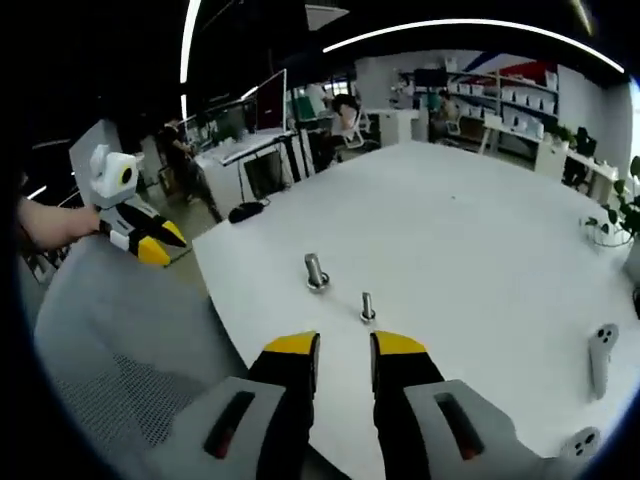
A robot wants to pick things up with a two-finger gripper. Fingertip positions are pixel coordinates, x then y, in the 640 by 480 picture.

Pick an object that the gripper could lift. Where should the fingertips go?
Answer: [[304, 276], [325, 268]]

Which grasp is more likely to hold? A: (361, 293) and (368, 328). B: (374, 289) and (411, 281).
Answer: A

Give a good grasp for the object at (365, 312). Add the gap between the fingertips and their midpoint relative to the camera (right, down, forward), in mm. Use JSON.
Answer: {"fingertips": [[346, 313], [387, 304]], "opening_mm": 56, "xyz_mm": [41, 91, 265]}

